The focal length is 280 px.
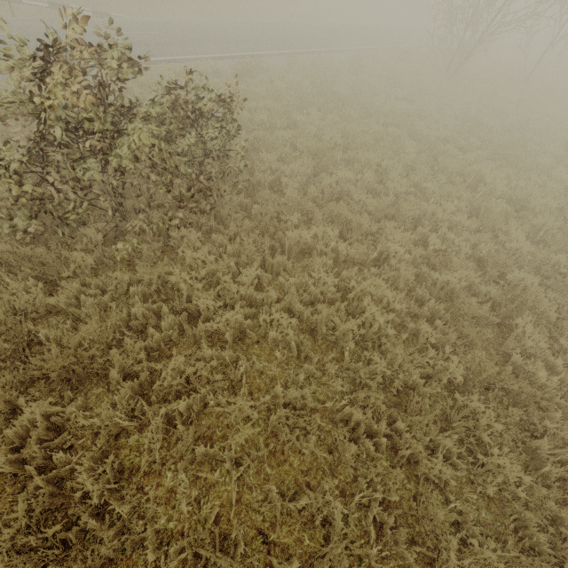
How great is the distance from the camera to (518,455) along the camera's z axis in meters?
3.45

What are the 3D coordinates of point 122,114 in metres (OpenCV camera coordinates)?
(-2.47, -2.59, 4.35)

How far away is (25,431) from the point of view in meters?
3.08

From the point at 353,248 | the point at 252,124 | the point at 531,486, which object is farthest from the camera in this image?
the point at 252,124

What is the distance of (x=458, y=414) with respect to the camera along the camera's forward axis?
4.00 m

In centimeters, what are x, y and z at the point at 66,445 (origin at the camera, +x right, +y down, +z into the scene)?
(-247, 182, 322)

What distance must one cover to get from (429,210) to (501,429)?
4412 mm

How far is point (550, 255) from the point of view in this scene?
5789mm

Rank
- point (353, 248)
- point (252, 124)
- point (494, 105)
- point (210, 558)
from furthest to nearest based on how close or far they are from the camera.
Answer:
point (494, 105) > point (252, 124) > point (353, 248) > point (210, 558)

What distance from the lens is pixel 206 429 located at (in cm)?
345

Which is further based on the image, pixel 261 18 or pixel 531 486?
pixel 261 18

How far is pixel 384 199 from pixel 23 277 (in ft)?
21.8

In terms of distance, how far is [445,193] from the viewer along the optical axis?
289 inches

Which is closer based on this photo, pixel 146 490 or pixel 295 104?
pixel 146 490

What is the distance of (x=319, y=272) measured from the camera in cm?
518

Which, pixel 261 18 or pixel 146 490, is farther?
pixel 261 18

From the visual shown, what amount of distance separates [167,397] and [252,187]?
5017 millimetres

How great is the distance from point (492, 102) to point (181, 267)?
54.1ft

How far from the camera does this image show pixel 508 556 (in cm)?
279

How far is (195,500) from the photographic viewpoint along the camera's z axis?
120 inches

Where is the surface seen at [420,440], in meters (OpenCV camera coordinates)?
(1.66, 1.91, 3.47)

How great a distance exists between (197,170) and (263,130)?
4.60 m

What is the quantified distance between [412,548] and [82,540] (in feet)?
10.7
